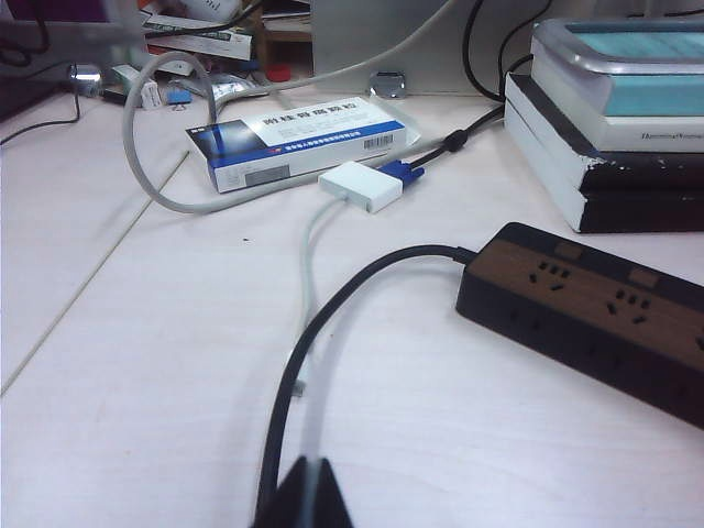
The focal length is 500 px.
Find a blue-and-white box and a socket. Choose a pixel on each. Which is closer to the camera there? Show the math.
Blue-and-white box: pixel (279, 145), depth ≈ 44.1 cm
Socket: pixel (622, 321), depth ≈ 25.4 cm
Comparison: 25.4 < 44.1
Closer: socket
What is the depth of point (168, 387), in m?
0.259
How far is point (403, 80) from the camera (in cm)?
59.8
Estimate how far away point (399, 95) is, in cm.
60.2
